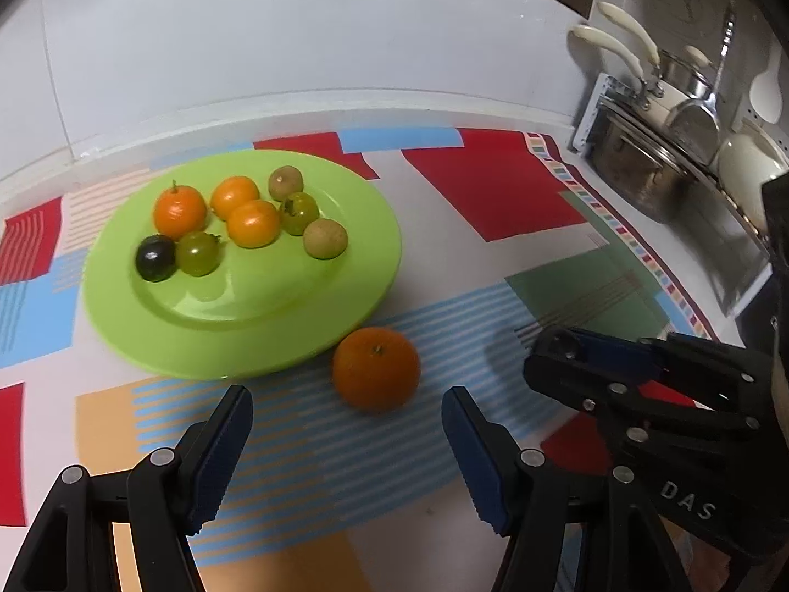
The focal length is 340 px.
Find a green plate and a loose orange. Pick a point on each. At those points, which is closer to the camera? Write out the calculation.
Green plate: at (264, 332), depth ~ 16.8 cm
Loose orange: at (376, 369), depth ~ 14.2 cm
Comparison: 14.2 < 16.8
Closer: loose orange
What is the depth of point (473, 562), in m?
0.113
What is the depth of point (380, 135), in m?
0.328
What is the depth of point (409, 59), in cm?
29.0
